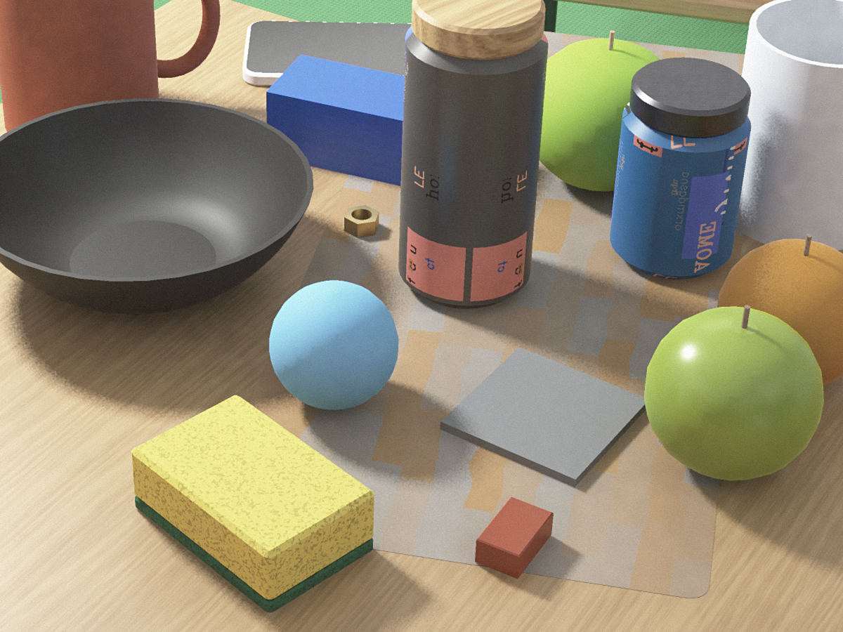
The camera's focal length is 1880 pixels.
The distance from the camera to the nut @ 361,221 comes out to 944 mm.
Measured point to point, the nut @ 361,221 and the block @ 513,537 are 247 mm apart.
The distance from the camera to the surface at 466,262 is 877 mm.
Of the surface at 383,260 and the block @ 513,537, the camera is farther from the surface at 383,260.
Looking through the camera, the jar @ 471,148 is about 841 mm away.
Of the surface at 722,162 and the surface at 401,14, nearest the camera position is the surface at 722,162.
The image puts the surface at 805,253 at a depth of 828 mm.
